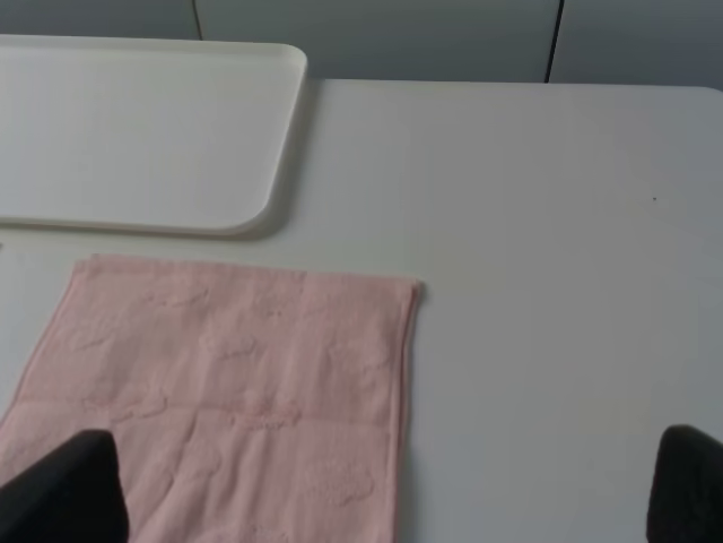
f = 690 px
Operator: Depth to the tray located at (134,130), please. Reply in plain English.
Robot: The tray located at (134,130) sits about 59.3 centimetres away.
Operator: In terms of distance from the camera, by what margin does pixel (538,59) exceed pixel (469,127)? Reply in plain English.
Robot: About 10.3 centimetres further away.
Operator: Who is nearer to the camera, pixel (506,411) or pixel (661,154)? Reply in plain English.
Robot: It looks like pixel (506,411) is nearer.
